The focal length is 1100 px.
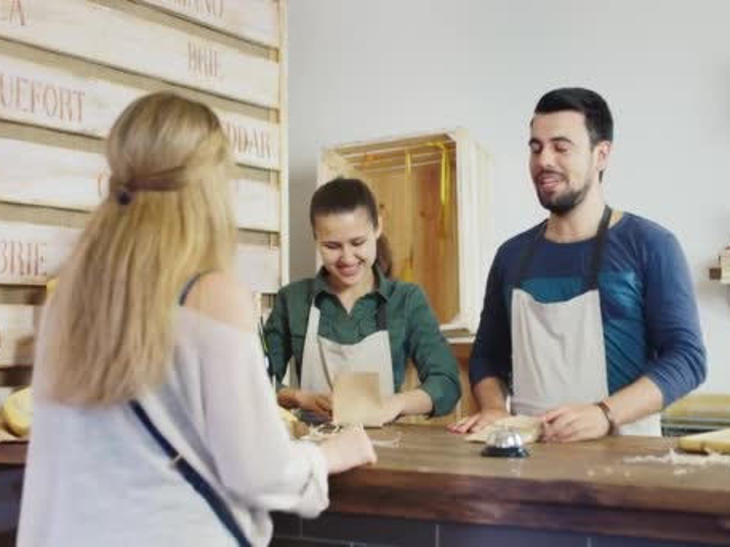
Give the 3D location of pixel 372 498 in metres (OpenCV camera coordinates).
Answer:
(0.01, 0.39, 1.90)

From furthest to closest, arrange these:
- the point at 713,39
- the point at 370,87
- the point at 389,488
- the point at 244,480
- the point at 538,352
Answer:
the point at 370,87 → the point at 713,39 → the point at 538,352 → the point at 389,488 → the point at 244,480

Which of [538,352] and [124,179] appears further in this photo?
[538,352]

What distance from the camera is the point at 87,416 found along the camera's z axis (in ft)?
5.19

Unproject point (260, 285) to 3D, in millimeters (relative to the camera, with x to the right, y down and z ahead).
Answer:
(-365, 42, 3829)

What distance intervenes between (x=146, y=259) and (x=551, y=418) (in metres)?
1.06

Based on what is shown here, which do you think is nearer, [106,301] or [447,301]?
[106,301]

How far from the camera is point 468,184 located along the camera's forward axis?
456cm

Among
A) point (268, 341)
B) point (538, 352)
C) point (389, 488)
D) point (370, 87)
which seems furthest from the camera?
point (370, 87)

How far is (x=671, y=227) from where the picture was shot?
4623mm

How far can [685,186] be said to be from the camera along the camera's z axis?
4616mm

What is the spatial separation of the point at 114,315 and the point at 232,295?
0.17 m

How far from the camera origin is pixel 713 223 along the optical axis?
4560 millimetres

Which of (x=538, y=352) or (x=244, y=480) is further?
(x=538, y=352)

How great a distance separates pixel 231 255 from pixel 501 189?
3.49 m

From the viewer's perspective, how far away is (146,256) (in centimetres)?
158

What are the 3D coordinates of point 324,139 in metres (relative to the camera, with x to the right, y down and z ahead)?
(-0.21, -0.67, 5.54)

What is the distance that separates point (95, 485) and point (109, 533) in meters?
0.07

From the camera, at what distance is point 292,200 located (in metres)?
5.50

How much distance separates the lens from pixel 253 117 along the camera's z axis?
3.85 m

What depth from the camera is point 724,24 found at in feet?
15.0

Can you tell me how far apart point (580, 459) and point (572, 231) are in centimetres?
102

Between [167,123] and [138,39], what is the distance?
1.84 metres
